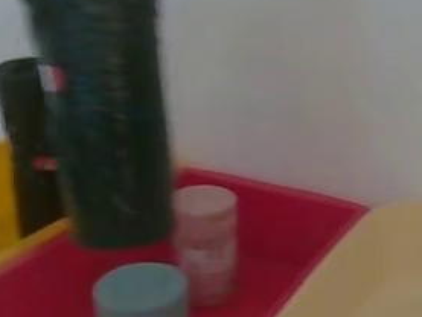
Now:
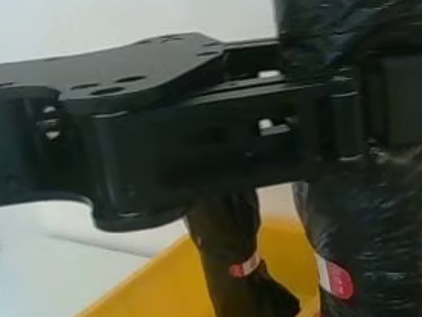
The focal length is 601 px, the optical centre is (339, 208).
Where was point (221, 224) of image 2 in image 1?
[31, 118]
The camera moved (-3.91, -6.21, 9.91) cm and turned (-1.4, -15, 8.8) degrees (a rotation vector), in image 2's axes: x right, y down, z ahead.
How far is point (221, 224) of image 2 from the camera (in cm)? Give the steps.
In image 1: (31, 118)
Lens distortion: small
With the camera's turn undone = (31, 118) rotated by (1.4, 15, -8.8) degrees = (199, 144)
Shift in y = 144 - 224 = -80 px
Pixels from centre = 144 - 208 = -64 px
Depth = (focal length × move down - pixels from centre × move ahead) / shift = (601 × (-6.21) - (-64) × 9.91) / (-80) = (-3732.21 - (-634.24)) / (-80) = -3097.97 / (-80) = 38.7 cm
